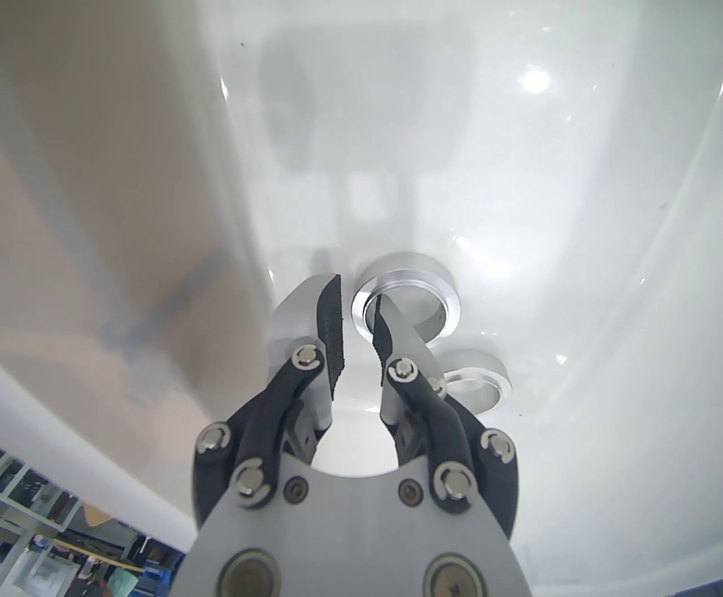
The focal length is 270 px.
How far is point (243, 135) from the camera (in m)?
0.098
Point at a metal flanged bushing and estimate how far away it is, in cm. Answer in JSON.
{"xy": [400, 270], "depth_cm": 11.8}
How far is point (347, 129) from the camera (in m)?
0.094
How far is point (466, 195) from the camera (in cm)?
10.2
